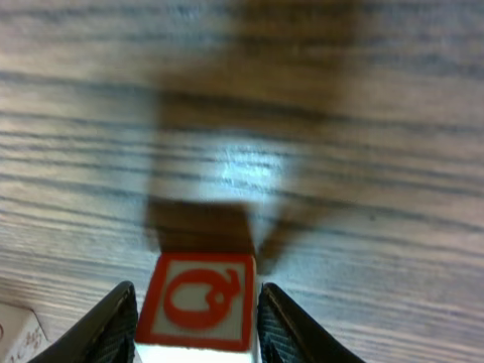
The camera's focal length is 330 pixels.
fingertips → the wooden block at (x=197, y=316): 12 millimeters
